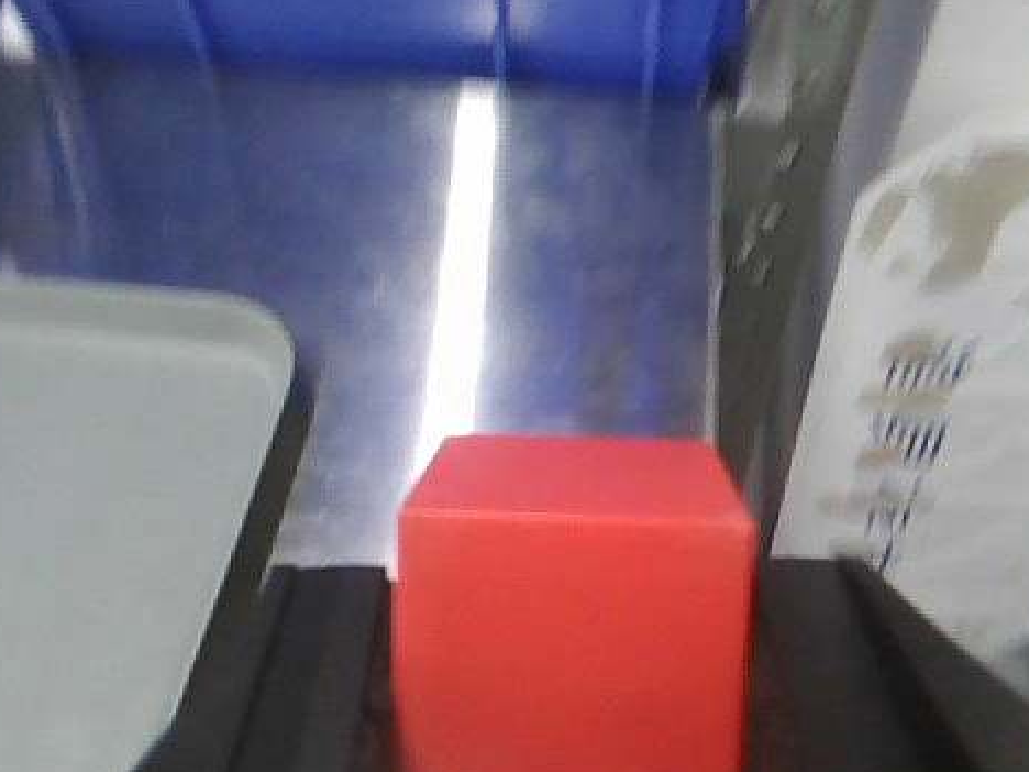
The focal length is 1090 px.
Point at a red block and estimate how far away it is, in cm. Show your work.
Location: (572, 588)
Endpoints: (394, 630), (743, 649)
Span in pixels = sqrt((743 - 394)^2 + (649 - 630)^2) = 350 px
Physical span ≈ 3.3 cm
Distance = focal length * physical span / span in pixels = 1090 * 3.3 / 350 = 10.3 cm
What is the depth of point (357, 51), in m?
0.461
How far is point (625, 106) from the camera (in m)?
0.445
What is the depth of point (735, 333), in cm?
68.9
